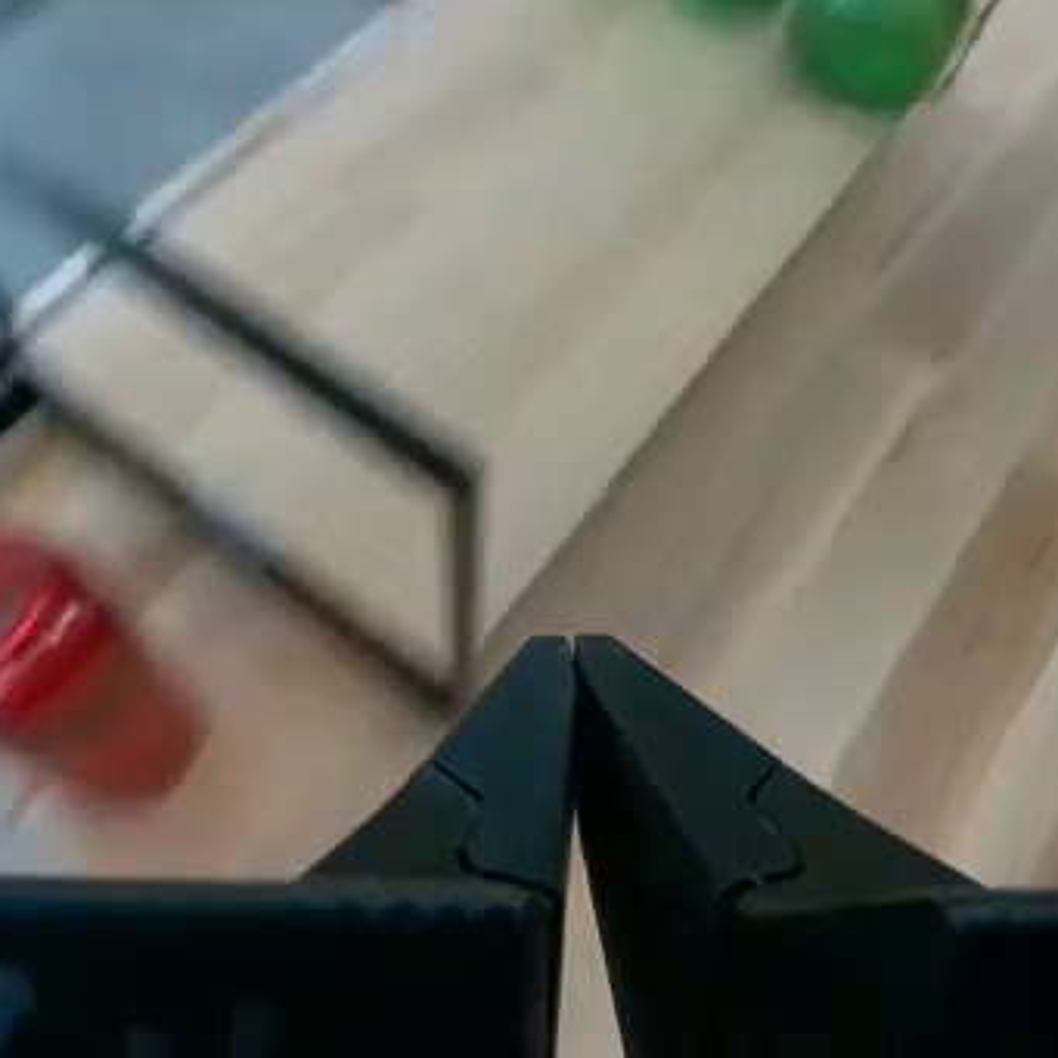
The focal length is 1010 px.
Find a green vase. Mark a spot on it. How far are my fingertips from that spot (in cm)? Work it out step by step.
Where the fingertips would meet: pixel (584, 685), depth ≈ 11.0 cm
Green vase: pixel (879, 1), depth ≈ 39.4 cm
Forward = object depth − fingertip depth = 39.4 − 11.0 = 28.4 cm
Right of the fingertips ≈ 14.3 cm
Down from the fingertips ≈ -22.0 cm
Straight-line distance = √(forward² + right² + down²) = √(28.4² + 14.3² + (-22.0)²) = 38.7 cm
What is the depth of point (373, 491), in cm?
33.4
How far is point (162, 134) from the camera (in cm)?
163.4
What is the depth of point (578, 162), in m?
0.405
